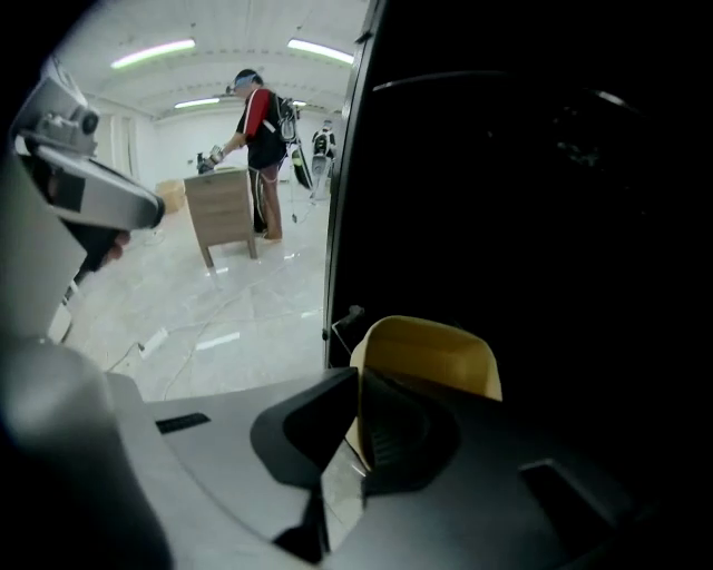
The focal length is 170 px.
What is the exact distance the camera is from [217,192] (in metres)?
0.913

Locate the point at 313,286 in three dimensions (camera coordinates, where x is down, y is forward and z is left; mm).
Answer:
(19, 1262, 345)

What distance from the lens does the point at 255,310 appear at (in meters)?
1.002

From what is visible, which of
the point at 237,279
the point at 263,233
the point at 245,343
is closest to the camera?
the point at 245,343

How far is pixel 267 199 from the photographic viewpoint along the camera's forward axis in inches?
52.23

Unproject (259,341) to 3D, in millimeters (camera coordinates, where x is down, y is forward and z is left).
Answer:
(325, 850, 566)

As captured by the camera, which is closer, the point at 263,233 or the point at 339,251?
the point at 339,251

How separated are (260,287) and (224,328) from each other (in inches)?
15.72

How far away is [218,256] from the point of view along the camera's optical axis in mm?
1312

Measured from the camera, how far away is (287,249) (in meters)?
1.593

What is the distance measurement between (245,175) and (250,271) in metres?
0.749

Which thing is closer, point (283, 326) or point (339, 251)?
point (339, 251)

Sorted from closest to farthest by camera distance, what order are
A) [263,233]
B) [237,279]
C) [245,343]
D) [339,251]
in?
[339,251], [245,343], [237,279], [263,233]

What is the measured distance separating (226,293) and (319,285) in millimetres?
699

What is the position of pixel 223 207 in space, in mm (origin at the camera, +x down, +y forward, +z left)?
(-578, 1003, 1019)

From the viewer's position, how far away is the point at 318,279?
4.355ft

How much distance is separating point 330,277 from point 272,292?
1.080m

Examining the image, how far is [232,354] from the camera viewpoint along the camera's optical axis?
751 mm

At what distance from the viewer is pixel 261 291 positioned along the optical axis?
1.129 meters

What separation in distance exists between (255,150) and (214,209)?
0.564 metres

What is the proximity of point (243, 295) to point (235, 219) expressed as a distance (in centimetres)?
61.4

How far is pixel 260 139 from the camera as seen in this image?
941 millimetres
